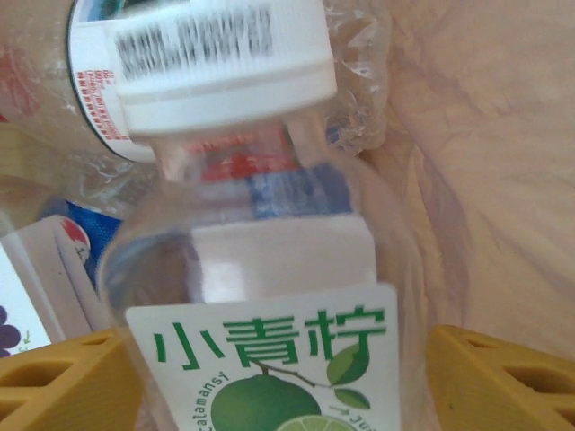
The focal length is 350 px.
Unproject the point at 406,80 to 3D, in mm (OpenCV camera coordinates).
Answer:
(74, -81, 214)

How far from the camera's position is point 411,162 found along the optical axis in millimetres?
222

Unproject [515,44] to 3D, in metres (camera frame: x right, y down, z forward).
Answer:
(0.138, -0.102, 0.211)

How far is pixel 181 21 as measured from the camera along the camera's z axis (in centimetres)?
6.1

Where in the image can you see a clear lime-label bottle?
(269, 341)

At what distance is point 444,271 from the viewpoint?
0.236 m

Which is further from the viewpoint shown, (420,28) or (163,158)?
(420,28)

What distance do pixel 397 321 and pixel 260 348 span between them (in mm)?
26

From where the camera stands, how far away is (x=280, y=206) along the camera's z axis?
0.061 meters

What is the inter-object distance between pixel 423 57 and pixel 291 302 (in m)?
0.204

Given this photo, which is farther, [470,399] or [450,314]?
[450,314]

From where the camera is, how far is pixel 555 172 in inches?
8.93

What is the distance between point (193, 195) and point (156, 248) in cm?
1.2

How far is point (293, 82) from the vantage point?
0.214ft

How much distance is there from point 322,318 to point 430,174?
0.615 ft

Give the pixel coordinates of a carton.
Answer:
(45, 278)

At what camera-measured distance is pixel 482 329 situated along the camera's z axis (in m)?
0.245

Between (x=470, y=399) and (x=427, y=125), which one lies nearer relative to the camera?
(x=470, y=399)

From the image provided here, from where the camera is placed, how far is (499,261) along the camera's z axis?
23.6 cm
